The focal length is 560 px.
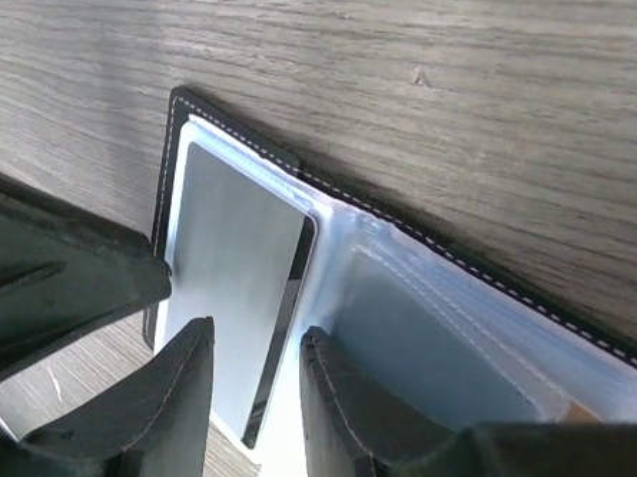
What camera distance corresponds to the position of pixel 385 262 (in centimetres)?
13.3

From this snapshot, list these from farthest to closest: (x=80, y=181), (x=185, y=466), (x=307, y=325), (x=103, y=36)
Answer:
(x=80, y=181), (x=103, y=36), (x=307, y=325), (x=185, y=466)

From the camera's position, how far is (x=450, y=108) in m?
0.12

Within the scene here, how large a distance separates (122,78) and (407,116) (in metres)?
0.12

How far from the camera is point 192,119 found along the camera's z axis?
167 millimetres

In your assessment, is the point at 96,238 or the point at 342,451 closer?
the point at 342,451

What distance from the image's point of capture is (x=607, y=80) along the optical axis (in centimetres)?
10.1

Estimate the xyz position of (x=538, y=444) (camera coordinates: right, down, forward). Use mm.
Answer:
(13, 13, 35)

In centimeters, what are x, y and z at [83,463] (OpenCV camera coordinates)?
(-1.9, 1.8, 4.2)

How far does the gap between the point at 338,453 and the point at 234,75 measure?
116 millimetres

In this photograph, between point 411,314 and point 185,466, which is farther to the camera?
point 411,314

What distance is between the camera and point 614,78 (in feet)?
0.33

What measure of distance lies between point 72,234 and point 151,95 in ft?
0.18

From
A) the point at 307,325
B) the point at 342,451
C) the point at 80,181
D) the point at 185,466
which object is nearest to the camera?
the point at 342,451

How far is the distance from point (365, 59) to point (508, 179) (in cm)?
4.2

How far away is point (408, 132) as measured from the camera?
0.416 ft

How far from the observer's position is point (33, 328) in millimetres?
159

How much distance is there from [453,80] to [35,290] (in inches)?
4.93

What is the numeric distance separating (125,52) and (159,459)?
156 mm

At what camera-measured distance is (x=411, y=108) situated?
125mm

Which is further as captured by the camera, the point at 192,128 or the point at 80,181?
the point at 80,181

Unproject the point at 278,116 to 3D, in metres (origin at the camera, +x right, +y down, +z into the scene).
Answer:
(-0.011, -0.032, 0.151)

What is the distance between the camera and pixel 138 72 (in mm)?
187
